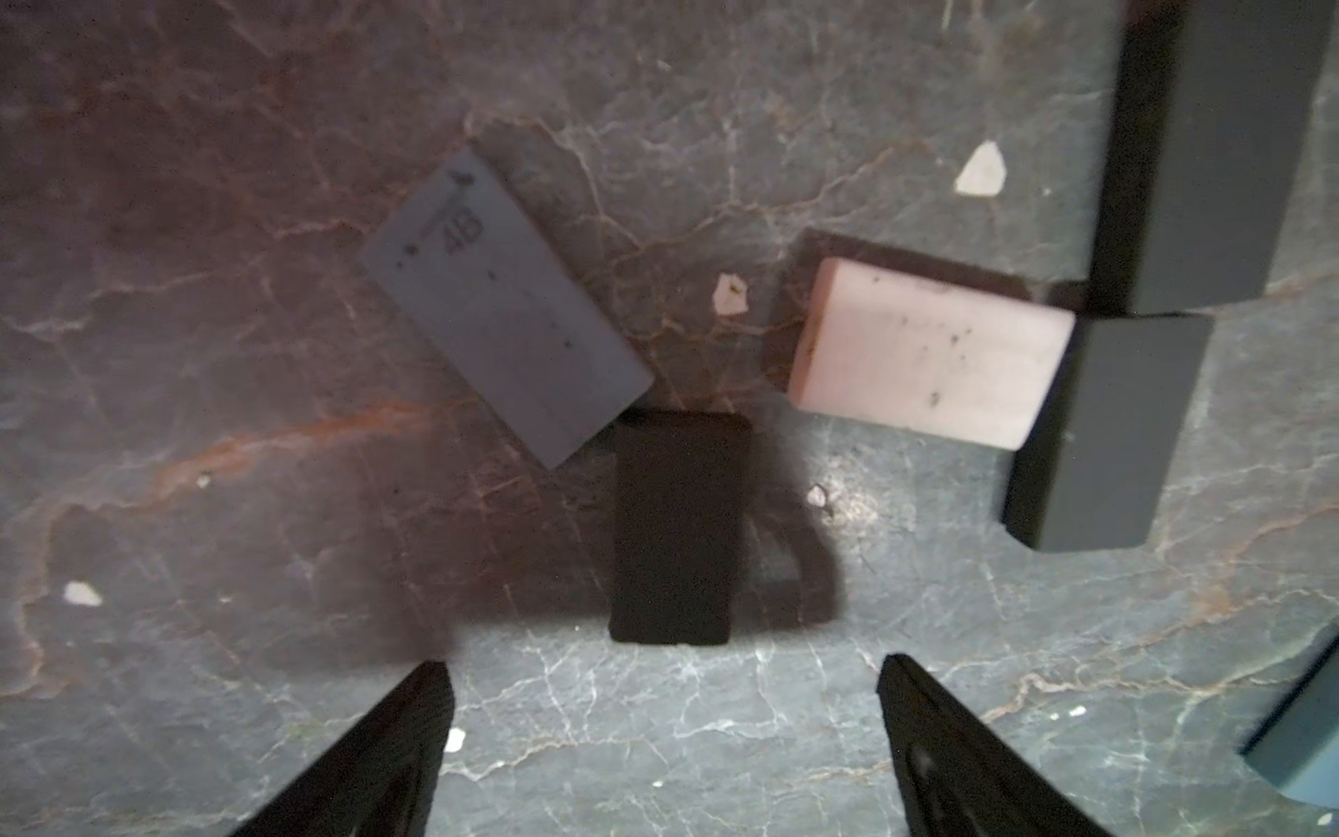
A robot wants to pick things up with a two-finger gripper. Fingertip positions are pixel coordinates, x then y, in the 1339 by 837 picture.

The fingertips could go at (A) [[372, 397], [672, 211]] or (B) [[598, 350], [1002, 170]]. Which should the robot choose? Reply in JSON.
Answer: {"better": "A", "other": "finger_hits_object"}

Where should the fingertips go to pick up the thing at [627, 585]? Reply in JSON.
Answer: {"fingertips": [[490, 449], [676, 333]]}

